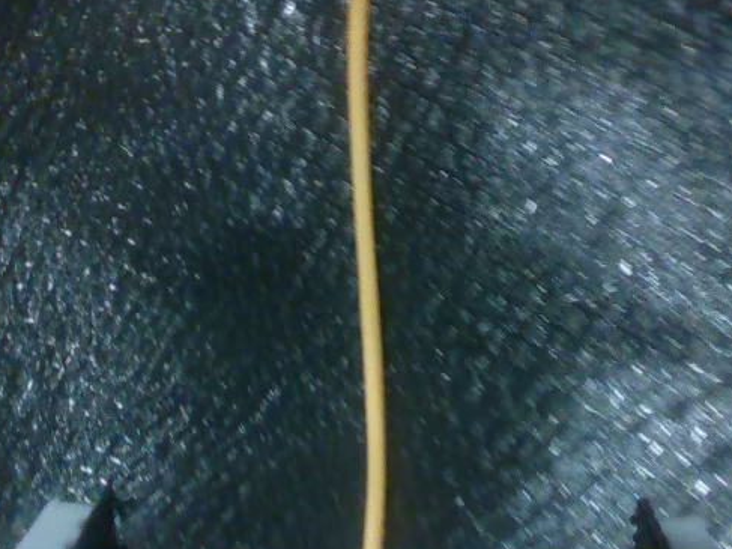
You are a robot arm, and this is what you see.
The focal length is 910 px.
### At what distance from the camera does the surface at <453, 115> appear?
About 29.2 cm.

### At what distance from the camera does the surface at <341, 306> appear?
About 30.4 cm.

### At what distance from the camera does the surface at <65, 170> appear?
About 31.9 cm.

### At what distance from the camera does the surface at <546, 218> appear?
About 29.1 cm.

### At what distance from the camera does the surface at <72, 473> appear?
About 33.2 cm.

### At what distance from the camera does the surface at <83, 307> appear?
About 32.4 cm.

